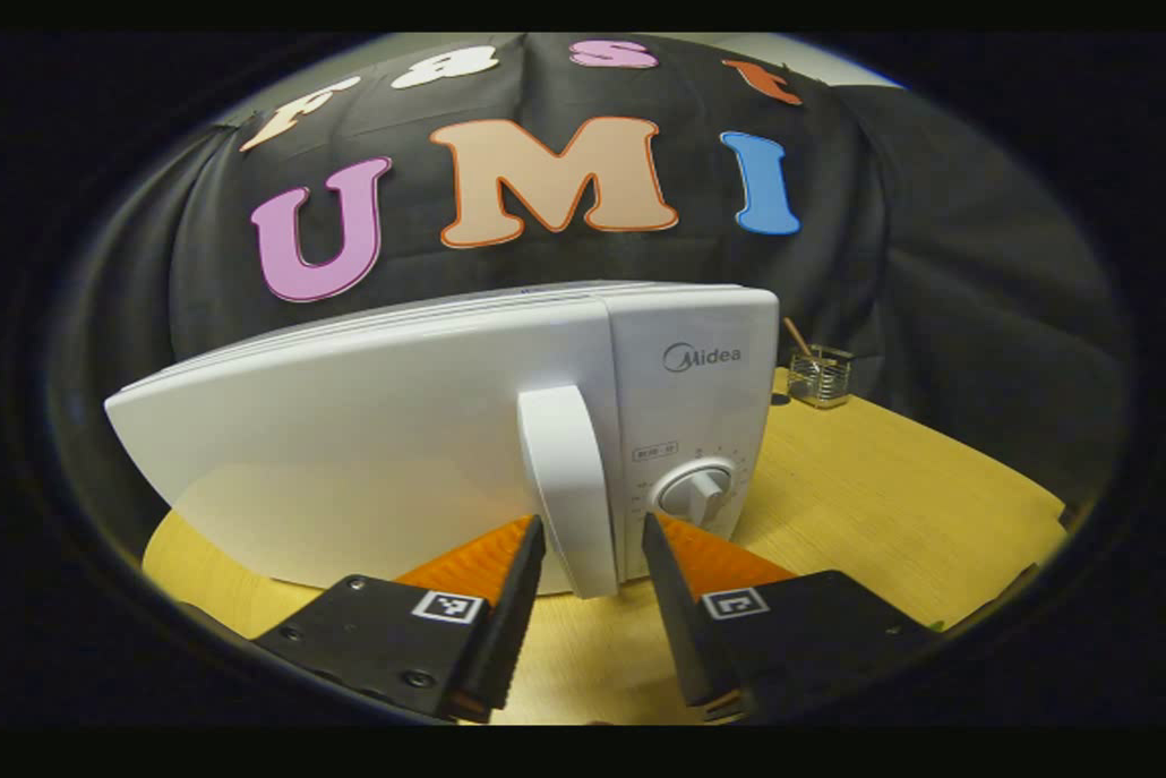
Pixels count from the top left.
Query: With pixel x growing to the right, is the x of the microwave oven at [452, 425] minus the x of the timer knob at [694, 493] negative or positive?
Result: negative
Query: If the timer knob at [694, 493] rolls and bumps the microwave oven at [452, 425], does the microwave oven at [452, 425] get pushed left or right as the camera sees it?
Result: left
